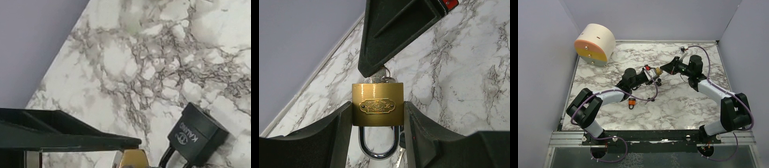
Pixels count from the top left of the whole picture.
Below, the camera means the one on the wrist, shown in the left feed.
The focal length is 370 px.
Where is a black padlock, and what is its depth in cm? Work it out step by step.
Pixel: (192, 139)
Endpoints: (171, 130), (205, 163)
Apparent size = √((205 - 171)² + (163 - 130)²) = 47 px
True size ≈ 5.1 cm
Depth = focal length · true size / apparent size = 370 · 5.1 / 47 = 40.1 cm
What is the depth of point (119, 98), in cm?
53.0
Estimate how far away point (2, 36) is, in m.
0.69
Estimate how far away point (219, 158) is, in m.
0.38
